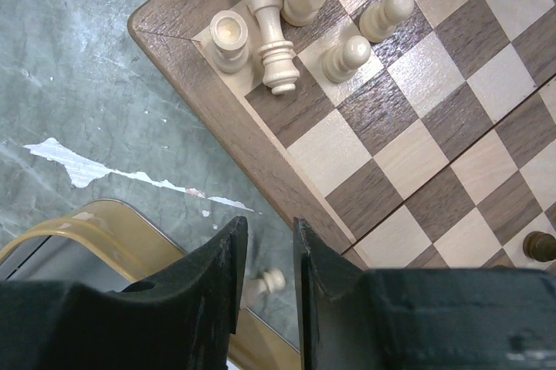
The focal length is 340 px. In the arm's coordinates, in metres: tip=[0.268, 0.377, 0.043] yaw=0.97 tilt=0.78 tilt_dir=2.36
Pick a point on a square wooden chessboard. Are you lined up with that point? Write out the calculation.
Square wooden chessboard: at (429, 157)
Going straight down, the gripper lands at: (261, 211)
Error right in the picture ≈ 0.083 m
Error up in the picture ≈ 0.030 m
Picture right, in the arm's axes = (cos(yaw), sin(yaw)) = (cos(0.97), sin(0.97)) = (0.565, 0.825)
Picture up, in the arm's axes = (-sin(yaw), cos(yaw)) = (-0.825, 0.565)
Move = error right · picture right + error up · picture up = 0.083 · (0.565, 0.825) + 0.030 · (-0.825, 0.565) = (0.022, 0.085) m
Goal = tip + move = (0.268, 0.377) + (0.022, 0.085) = (0.290, 0.462) m
Distance to move = √(0.022² + 0.085²) = 0.088 m
Lined up (within 0.02 m)? 0.088 ≥ 0.02, so no
